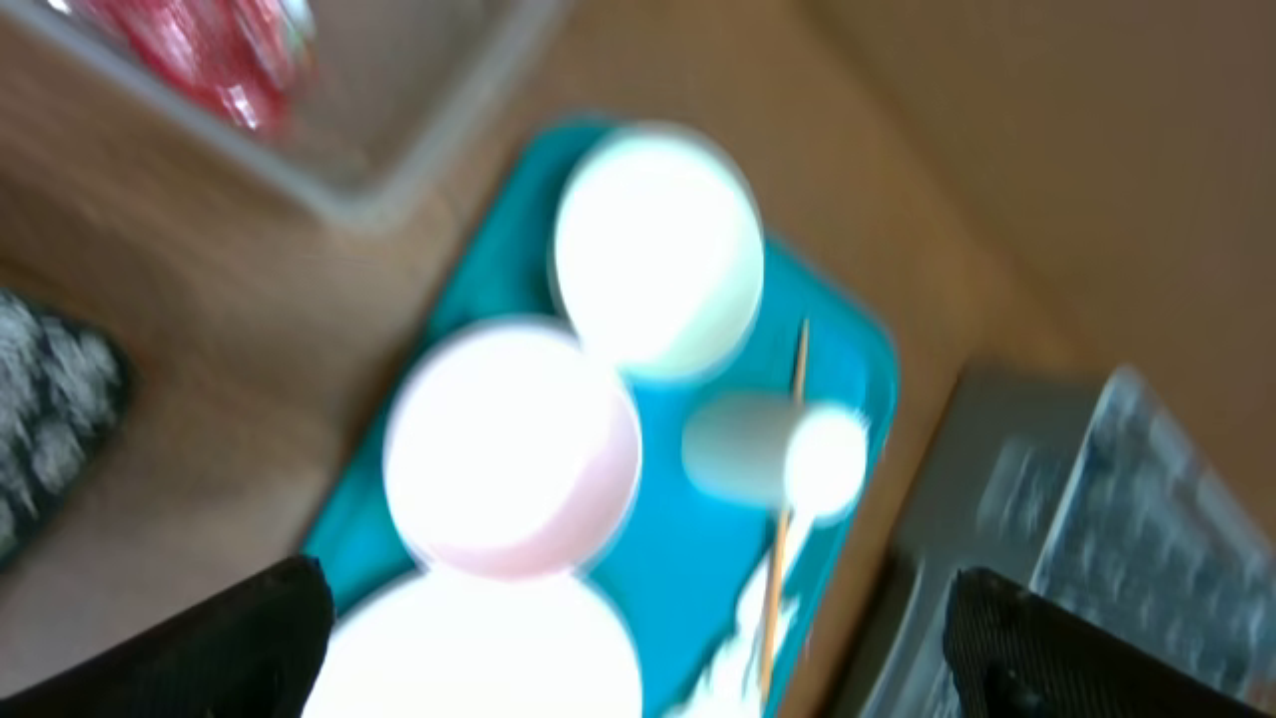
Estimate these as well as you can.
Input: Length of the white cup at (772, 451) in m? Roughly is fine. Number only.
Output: 0.10
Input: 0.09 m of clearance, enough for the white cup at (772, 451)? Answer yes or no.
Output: Yes.
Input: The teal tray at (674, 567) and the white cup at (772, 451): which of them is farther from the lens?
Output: teal tray
